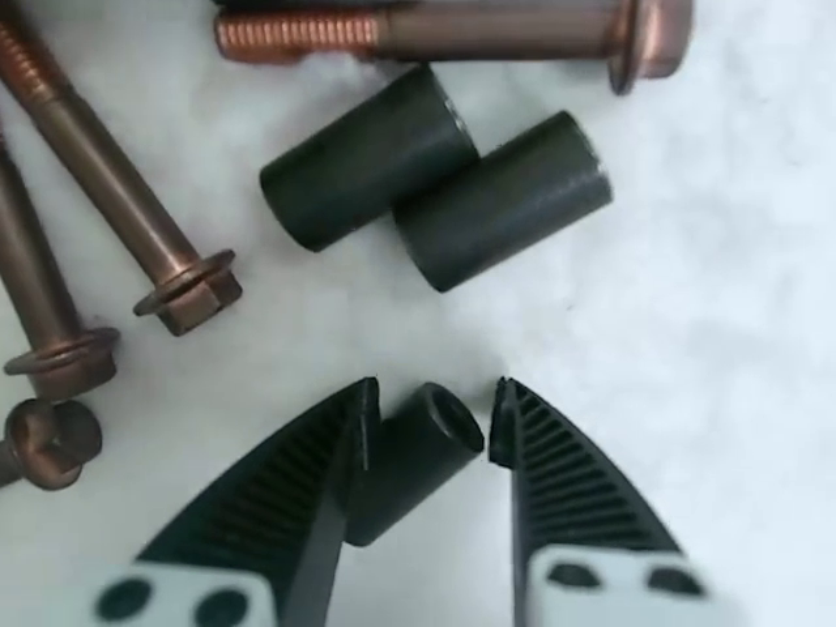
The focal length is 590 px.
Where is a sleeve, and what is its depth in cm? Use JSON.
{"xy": [414, 451], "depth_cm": 11.5}
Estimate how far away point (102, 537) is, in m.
0.14
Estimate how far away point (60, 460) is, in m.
0.12
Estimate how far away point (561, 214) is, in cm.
9.7
